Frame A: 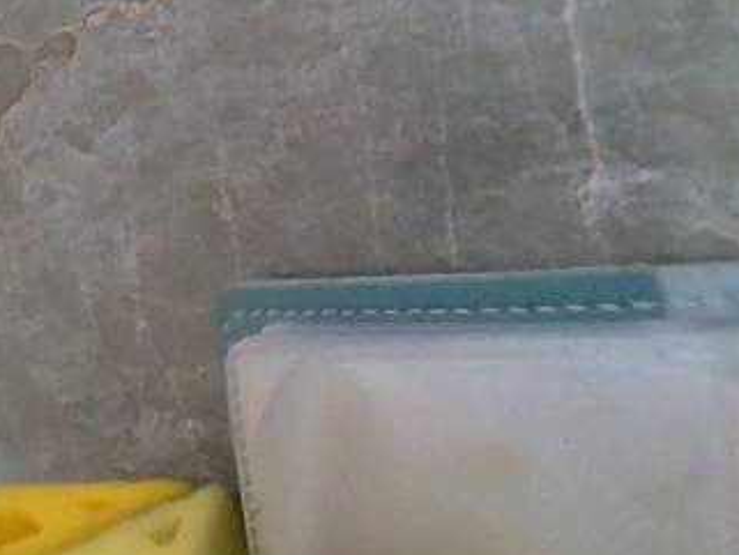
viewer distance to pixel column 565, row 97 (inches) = 3.5
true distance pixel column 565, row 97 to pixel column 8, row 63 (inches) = 3.8
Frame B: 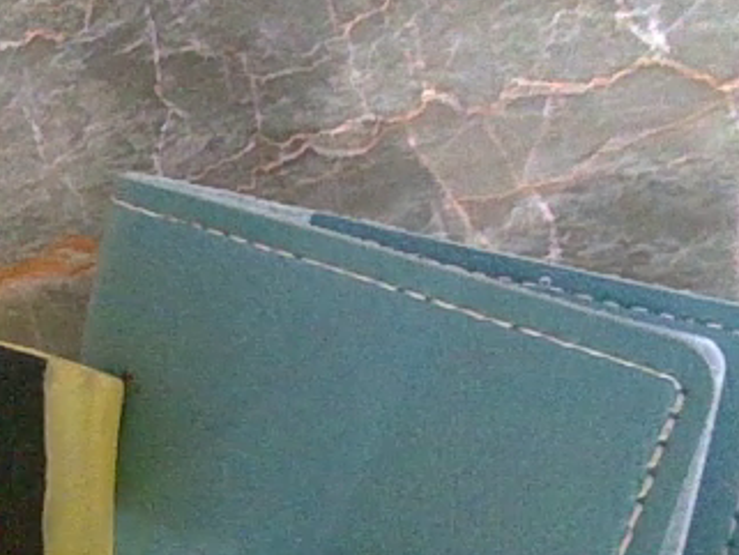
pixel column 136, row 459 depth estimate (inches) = 4.1
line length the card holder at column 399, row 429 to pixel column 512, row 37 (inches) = 1.9
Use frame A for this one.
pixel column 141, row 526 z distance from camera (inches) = 4.4
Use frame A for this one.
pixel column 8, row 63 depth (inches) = 5.7
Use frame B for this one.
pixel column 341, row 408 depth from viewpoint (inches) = 3.8
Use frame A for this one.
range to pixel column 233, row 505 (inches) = 4.8
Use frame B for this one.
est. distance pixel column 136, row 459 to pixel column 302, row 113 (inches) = 1.9
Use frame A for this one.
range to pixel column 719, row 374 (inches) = 3.2
